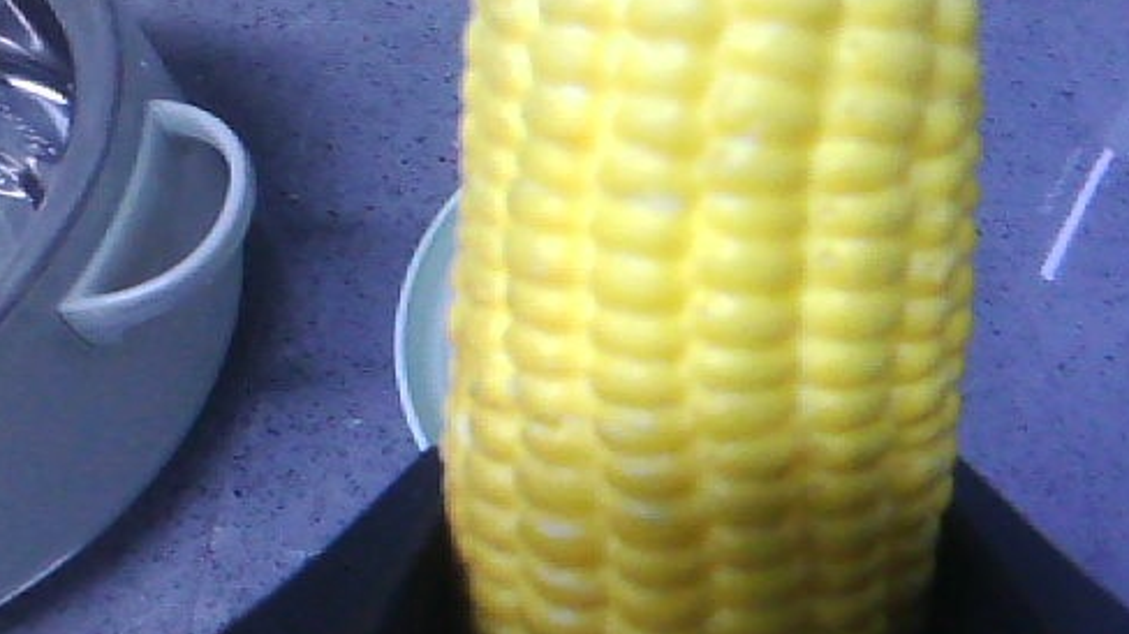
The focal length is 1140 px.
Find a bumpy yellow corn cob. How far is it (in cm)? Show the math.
Position in the image: (709, 329)
Edges: (455, 272), (968, 298)
Size in the image = sqrt((968 - 455)^2 + (298 - 272)^2) = 514 px
True size: about 4.2 cm
Depth = focal length * true size / size in the image = 1140 * 4.2 / 514 = 9.3 cm
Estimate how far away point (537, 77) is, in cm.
8.7
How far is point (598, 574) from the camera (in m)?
0.089
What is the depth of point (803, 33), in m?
0.083
